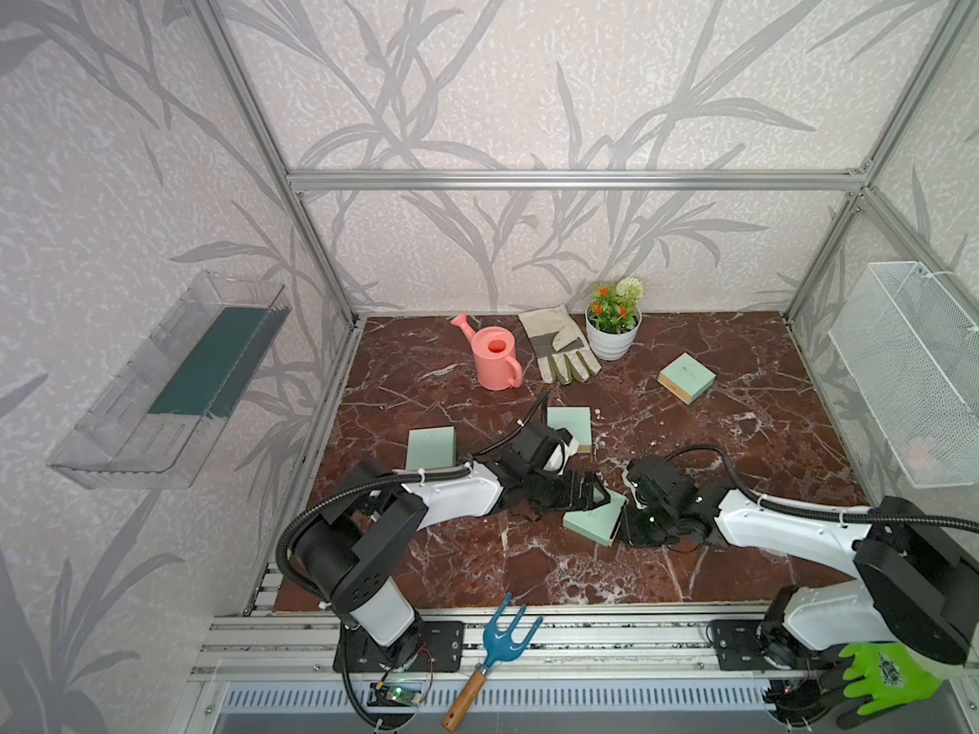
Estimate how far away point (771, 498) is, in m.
0.569
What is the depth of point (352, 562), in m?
0.453
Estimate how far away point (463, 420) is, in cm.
103.0
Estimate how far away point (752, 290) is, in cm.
123.0
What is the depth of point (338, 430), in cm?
101.8
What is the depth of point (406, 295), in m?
1.224
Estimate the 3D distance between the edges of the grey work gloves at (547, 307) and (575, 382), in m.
0.243
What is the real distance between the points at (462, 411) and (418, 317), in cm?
34.8
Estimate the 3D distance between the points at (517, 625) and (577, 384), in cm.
51.1
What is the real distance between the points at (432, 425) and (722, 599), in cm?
65.9
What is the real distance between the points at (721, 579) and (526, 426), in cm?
45.2
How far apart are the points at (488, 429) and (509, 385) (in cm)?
11.6
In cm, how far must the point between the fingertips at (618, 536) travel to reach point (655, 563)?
7.9
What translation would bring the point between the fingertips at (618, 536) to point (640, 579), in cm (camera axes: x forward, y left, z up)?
-3.5, -3.5, -6.3
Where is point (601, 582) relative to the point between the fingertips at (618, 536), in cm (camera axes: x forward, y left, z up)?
-4.1, 3.6, -6.7
